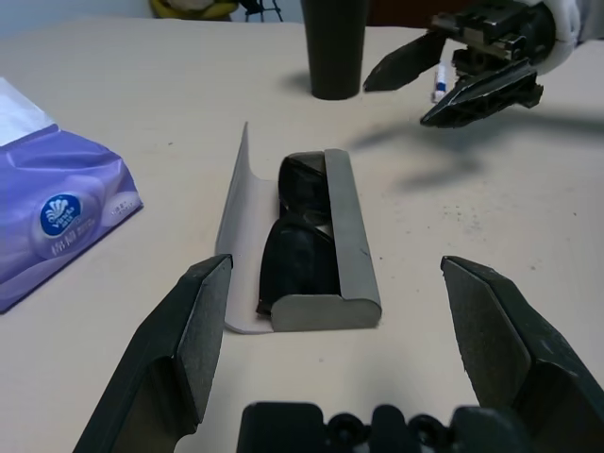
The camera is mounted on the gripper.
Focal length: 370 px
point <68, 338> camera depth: 8 inches
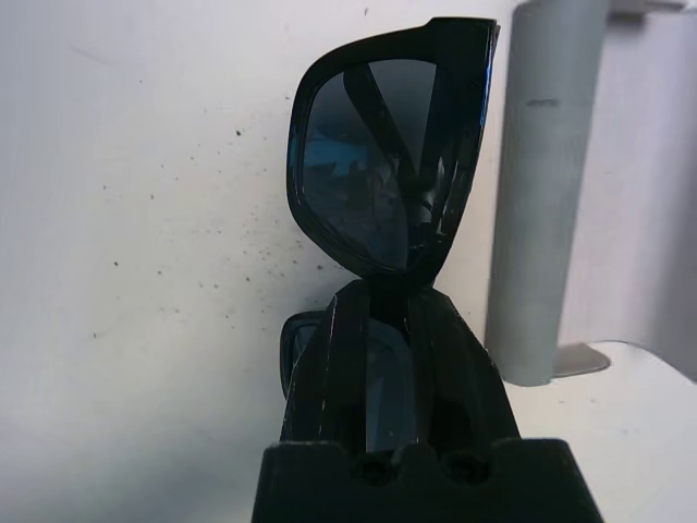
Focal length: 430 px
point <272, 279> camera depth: 7 inches
